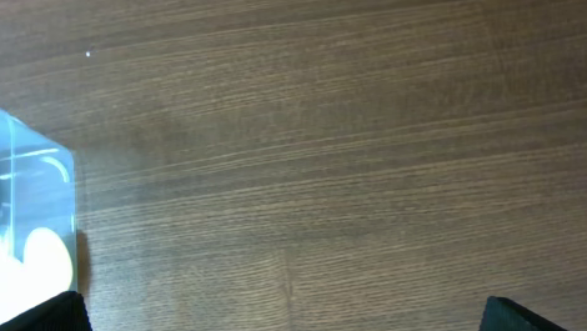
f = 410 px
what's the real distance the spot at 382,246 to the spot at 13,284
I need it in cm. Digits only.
24.6
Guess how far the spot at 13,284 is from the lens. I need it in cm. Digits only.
26.5
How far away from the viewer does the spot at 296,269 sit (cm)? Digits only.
25.9
